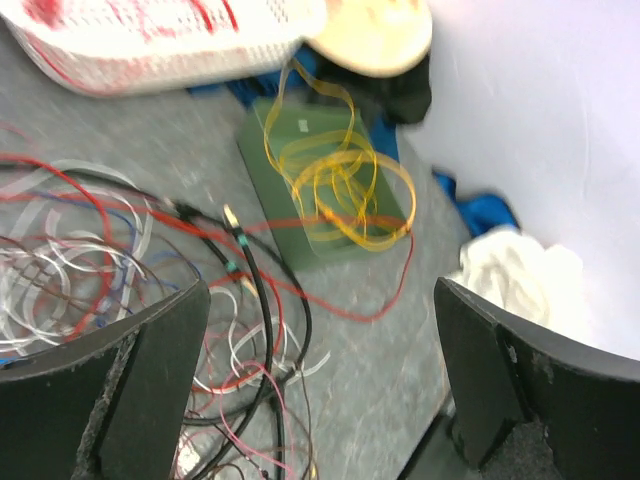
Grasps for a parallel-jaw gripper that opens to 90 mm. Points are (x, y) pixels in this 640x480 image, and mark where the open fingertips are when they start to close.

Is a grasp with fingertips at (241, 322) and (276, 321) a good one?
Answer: Yes

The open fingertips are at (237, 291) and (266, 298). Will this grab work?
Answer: Yes

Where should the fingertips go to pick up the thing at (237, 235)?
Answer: [[239, 319], [268, 289]]

